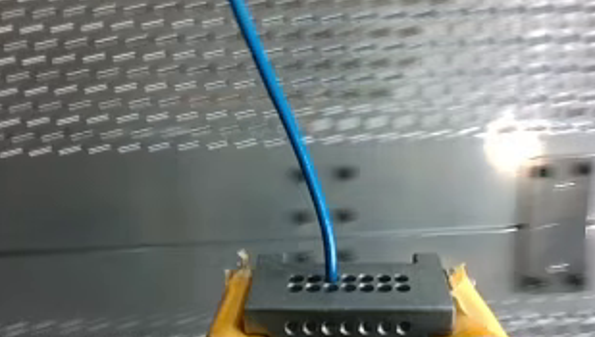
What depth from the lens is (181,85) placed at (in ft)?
1.34

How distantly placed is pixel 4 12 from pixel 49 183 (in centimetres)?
11.6

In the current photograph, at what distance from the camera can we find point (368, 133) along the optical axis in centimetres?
40.7

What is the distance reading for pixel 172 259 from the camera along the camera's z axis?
419 mm

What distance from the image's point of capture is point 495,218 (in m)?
0.41

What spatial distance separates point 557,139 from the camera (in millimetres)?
404

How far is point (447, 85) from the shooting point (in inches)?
15.84

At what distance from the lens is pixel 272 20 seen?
0.40 meters

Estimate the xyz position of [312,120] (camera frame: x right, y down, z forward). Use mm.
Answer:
(11, -33, 408)

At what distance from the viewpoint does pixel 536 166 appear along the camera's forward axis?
405 mm

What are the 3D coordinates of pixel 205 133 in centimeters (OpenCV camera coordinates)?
(-6.4, -2.4, 41.1)

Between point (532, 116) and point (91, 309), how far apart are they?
34.3 centimetres

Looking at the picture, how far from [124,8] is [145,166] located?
4.14 inches

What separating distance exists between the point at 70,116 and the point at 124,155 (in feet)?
0.14
